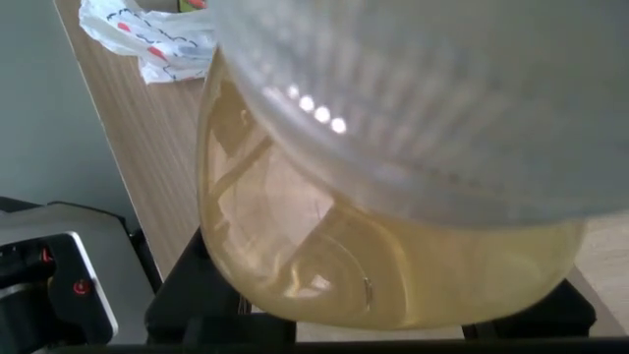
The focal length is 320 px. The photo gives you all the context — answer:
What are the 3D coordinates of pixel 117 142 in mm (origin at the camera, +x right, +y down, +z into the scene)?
(-191, -33, 309)

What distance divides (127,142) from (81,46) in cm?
12.3

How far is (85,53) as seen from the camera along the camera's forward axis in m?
0.333

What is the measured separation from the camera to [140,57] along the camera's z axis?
34.7cm

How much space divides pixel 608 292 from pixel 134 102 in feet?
1.872

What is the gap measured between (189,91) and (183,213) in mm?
140

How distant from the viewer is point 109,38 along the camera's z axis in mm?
330

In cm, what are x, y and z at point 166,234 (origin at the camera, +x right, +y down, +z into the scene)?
(-13.4, 5.3, 29.1)

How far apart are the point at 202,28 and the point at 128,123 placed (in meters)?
0.125

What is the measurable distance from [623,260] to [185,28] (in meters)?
0.532

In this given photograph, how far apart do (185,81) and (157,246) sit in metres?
0.185

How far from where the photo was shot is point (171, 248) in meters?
0.287

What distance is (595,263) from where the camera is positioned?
37.3 cm

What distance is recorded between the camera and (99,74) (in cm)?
33.0

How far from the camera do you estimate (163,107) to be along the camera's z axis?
338 mm

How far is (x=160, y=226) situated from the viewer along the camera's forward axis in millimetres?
292

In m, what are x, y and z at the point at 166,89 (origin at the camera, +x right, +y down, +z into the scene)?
(-0.160, -0.094, 0.347)

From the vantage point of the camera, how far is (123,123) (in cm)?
31.8
